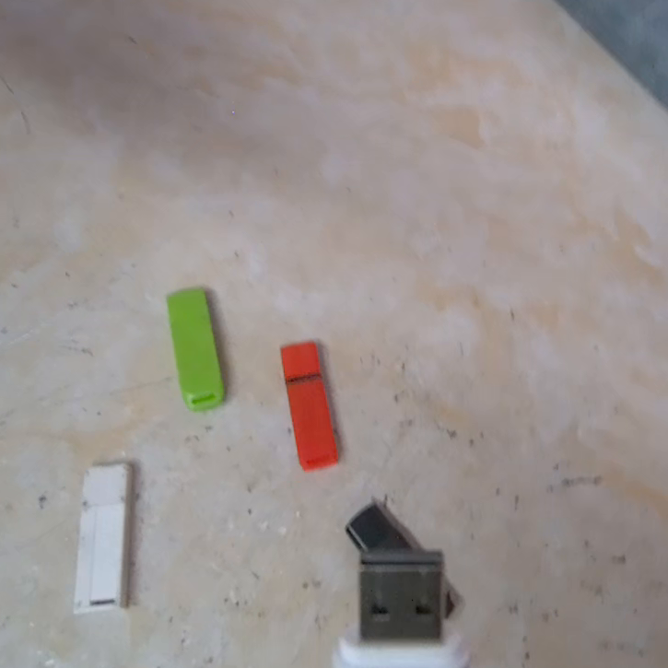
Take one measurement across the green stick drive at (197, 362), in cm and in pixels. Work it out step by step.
True size ≈ 5.9 cm
Opposite edges: (184, 290), (206, 410)
Size in pixels = sqrt((206 - 184)^2 + (410 - 290)^2) = 122 px
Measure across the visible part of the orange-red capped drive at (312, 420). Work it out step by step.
True size ≈ 5.8 cm
Opposite edges: (298, 342), (321, 468)
Size in pixels = sqrt((321 - 298)^2 + (468 - 342)^2) = 128 px
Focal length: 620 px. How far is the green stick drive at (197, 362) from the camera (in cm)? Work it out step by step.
Depth = focal length * true size / size in pixels = 620 * 5.9 / 122 = 30.0 cm
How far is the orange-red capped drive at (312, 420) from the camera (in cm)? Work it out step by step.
Depth = focal length * true size / size in pixels = 620 * 5.8 / 128 = 28.1 cm
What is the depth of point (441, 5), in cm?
39.9
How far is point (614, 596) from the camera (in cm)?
26.5
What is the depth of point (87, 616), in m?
0.25
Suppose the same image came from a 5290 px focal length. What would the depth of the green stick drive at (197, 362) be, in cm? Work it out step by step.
Depth = focal length * true size / size in pixels = 5290 * 5.9 / 122 = 255.8 cm
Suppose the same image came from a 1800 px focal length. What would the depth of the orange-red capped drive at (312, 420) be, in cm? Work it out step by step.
Depth = focal length * true size / size in pixels = 1800 * 5.8 / 128 = 81.6 cm
